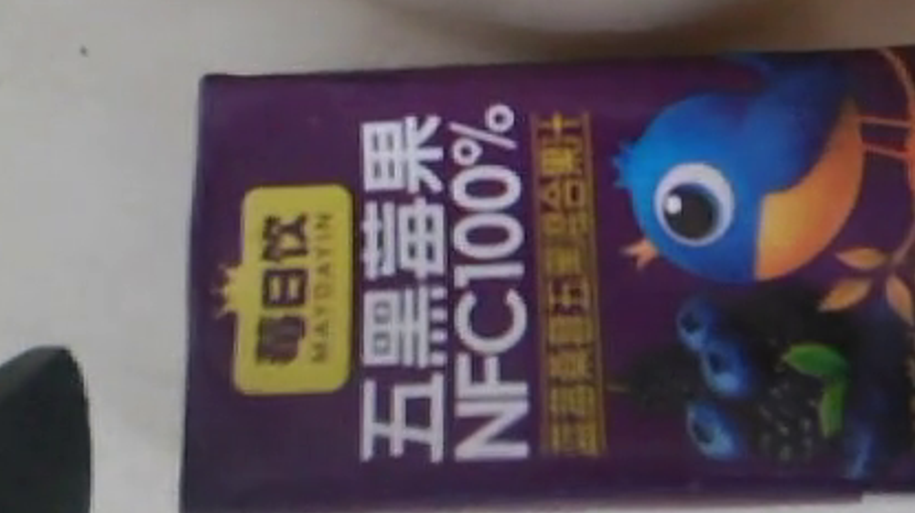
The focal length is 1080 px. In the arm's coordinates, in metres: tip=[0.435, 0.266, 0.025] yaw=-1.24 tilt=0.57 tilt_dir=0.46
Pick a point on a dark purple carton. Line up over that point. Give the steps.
Dark purple carton: pixel (565, 289)
Spot straight below the gripper: (536, 421)
Offset right in the picture ~ 0.004 m
Offset up in the picture ~ 0.014 m
Picture right, in the arm's axes = (cos(yaw), sin(yaw)) = (cos(-1.24), sin(-1.24)) = (0.325, -0.946)
Picture up, in the arm's axes = (-sin(yaw), cos(yaw)) = (0.946, 0.325)
Move = offset right * picture right + offset up * picture up = 0.004 * (0.325, -0.946) + 0.014 * (0.946, 0.325) = (0.015, 0.001) m
Goal = tip + move = (0.435, 0.266) + (0.015, 0.001) = (0.450, 0.267) m
Length of the move = sqrt(0.015**2 + 0.001**2) = 0.015 m
Lined up already (within 0.02 m)? 0.015 < 0.02, so yes
